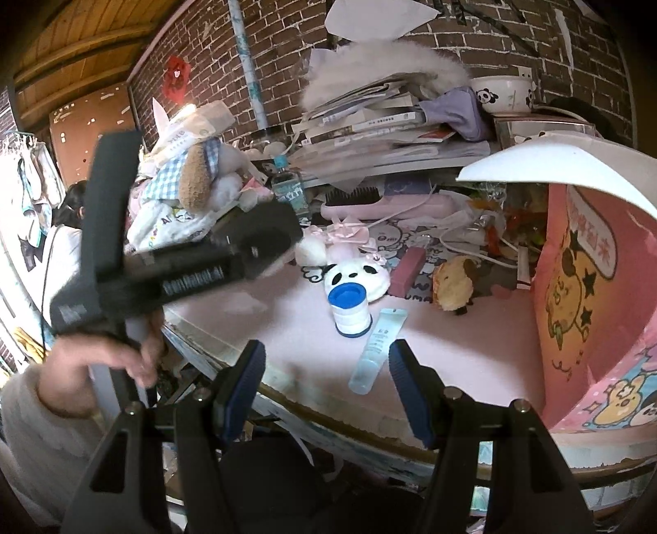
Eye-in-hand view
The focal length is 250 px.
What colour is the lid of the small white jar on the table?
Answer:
Blue
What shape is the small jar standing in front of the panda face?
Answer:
It is a short, upright cylinder.
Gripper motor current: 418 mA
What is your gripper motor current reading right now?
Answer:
418 mA
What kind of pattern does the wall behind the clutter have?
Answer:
A brick pattern
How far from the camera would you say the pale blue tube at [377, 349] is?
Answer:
175 millimeters
